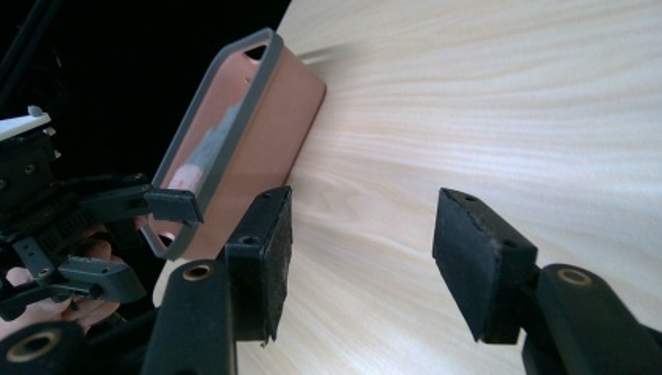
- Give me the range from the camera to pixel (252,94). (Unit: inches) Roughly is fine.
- 13 inches
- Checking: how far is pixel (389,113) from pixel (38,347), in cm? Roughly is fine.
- 29 centimetres
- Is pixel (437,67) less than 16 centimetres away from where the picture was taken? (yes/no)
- no
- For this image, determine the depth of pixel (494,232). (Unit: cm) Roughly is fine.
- 7 centimetres
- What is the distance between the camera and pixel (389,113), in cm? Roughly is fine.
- 31 centimetres
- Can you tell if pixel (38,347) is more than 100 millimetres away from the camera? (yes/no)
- no
